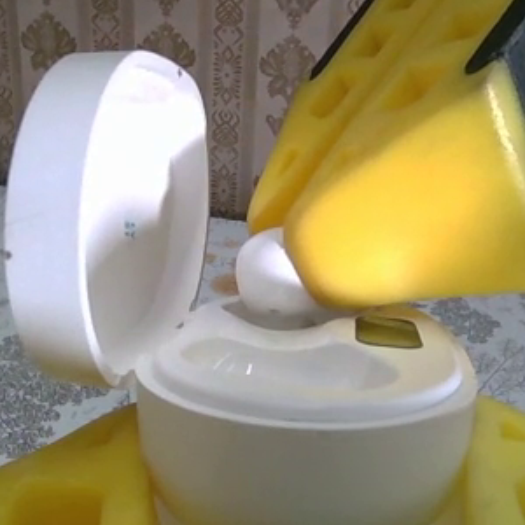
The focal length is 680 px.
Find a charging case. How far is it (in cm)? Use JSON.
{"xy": [303, 438], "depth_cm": 6.2}
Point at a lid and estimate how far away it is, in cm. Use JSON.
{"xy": [125, 193], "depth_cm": 9.5}
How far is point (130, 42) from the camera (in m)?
0.754
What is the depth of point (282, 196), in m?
0.108
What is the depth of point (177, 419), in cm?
6.6
